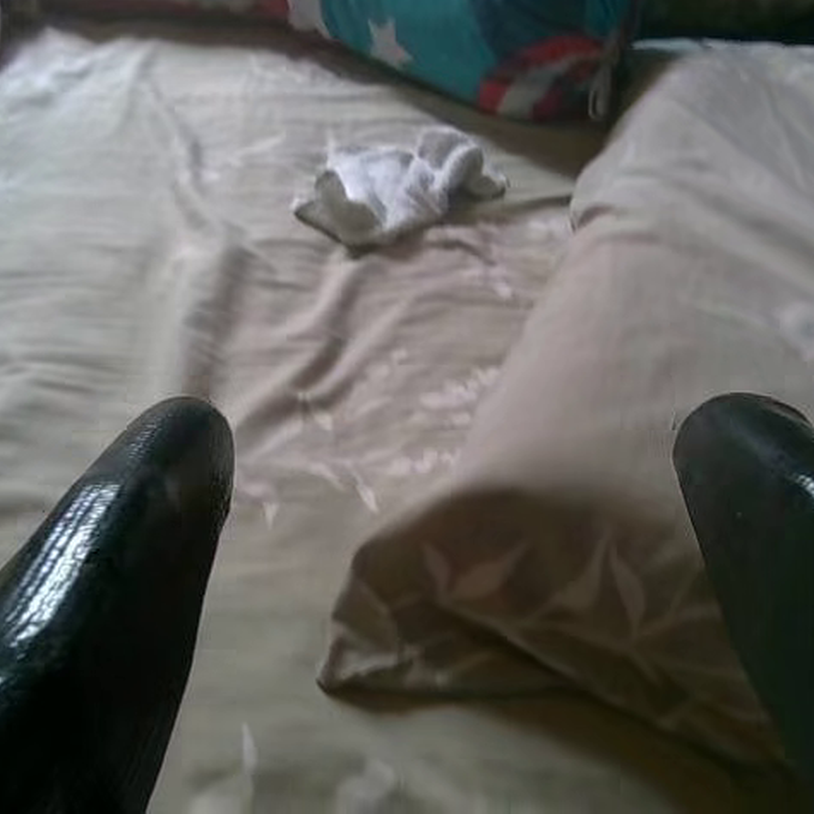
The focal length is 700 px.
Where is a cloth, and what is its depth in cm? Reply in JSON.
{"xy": [376, 192], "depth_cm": 62.3}
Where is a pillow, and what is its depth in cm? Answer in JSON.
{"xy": [753, 252], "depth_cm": 39.3}
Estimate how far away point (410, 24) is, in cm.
71.7
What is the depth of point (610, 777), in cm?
28.7
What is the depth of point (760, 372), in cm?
31.8
